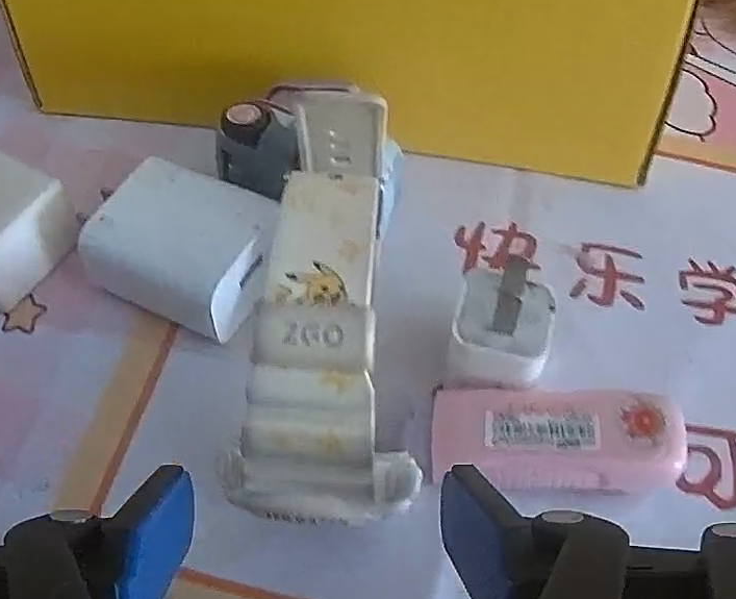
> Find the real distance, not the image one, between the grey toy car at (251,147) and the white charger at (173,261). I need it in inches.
Roughly 1.6 inches.
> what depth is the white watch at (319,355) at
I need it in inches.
Estimated at 5.8 inches.
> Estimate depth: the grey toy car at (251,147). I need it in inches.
Maybe 8.8 inches.
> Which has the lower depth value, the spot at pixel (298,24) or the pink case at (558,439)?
The closer one is the pink case at (558,439).
